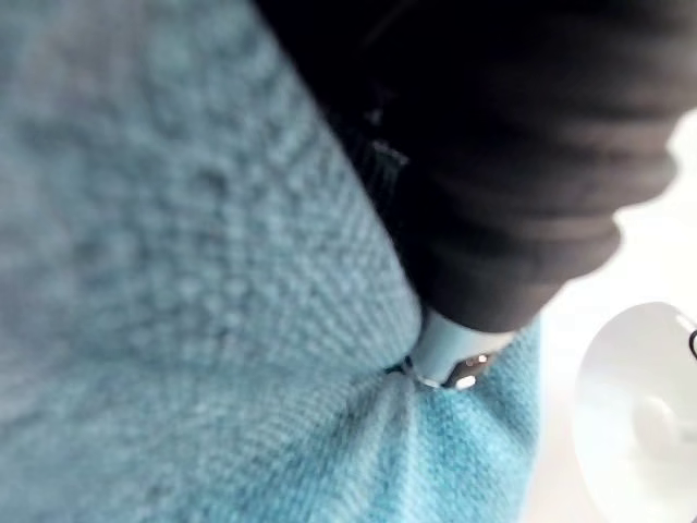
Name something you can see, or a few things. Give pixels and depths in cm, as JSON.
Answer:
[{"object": "blue cloth", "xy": [164, 274], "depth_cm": 4.5}]

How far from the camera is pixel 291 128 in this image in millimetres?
47

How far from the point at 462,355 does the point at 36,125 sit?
8.2 centimetres

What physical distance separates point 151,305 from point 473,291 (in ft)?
0.181

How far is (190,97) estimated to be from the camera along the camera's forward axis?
40 mm

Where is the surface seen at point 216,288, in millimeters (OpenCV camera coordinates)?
(-20, 2, 47)

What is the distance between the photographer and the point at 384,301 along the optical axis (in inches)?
2.61

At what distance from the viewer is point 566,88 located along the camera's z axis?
0.150 ft

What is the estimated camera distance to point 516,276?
0.061 m

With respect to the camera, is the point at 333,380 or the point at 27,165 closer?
the point at 27,165

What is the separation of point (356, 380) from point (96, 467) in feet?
0.161

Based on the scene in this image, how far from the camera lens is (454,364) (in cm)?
8.1

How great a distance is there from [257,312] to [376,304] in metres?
0.024

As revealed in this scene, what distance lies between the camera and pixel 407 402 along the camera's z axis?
0.088 meters

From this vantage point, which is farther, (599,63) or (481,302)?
(481,302)

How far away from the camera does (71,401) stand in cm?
4.4

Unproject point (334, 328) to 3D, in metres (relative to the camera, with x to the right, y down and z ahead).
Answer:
(-0.004, 0.011, 0.062)
